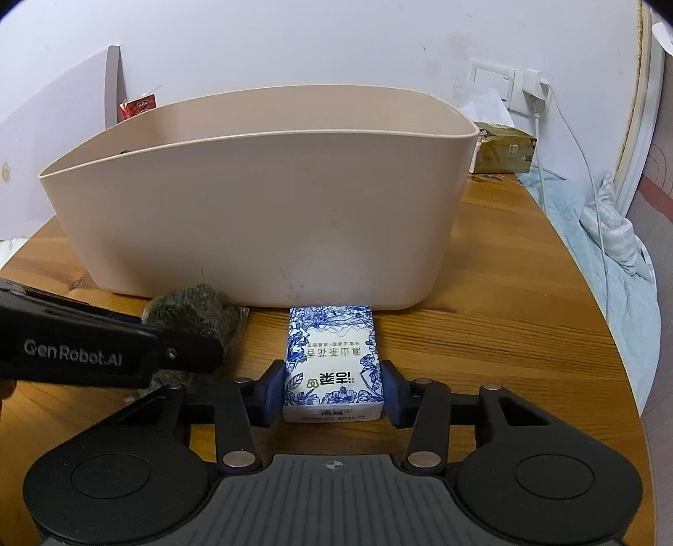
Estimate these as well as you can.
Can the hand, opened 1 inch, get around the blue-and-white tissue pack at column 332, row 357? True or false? false
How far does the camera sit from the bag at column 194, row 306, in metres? 0.156 metres
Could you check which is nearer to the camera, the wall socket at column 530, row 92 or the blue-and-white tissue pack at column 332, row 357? the blue-and-white tissue pack
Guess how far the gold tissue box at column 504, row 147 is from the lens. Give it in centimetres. 36.8 centimetres
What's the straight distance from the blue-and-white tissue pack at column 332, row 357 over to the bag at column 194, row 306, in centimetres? 7.9 centimetres
